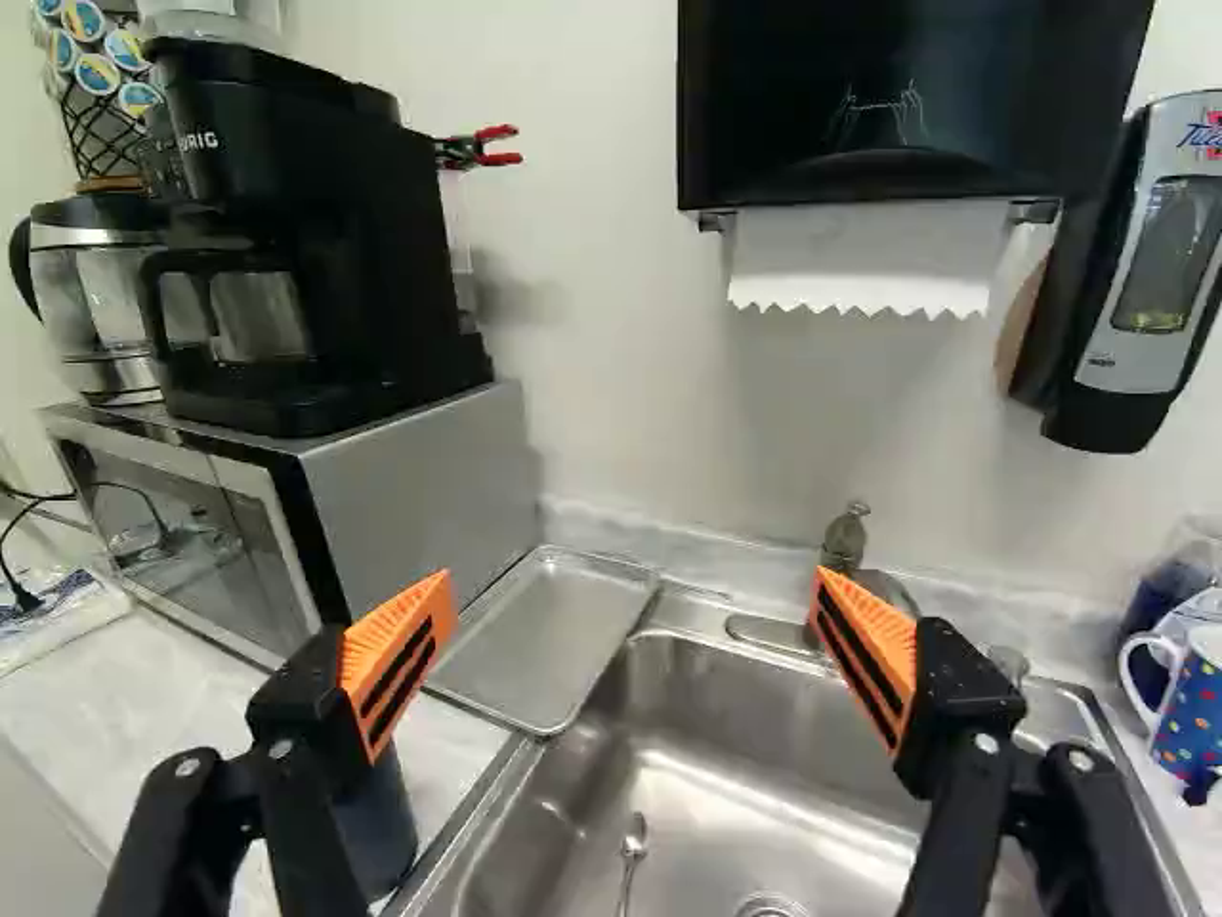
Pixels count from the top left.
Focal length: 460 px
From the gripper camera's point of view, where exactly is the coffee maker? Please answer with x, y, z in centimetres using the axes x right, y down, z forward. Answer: [-29.6, -26.6, 39.3]
